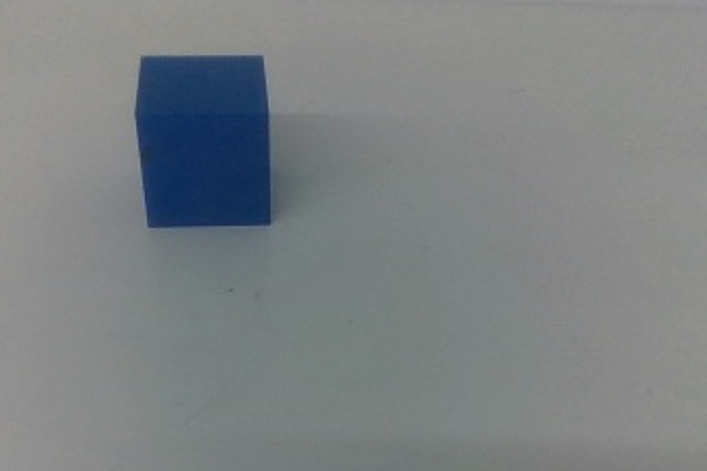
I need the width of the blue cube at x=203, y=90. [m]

0.049 m

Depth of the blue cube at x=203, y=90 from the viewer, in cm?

37.6 cm

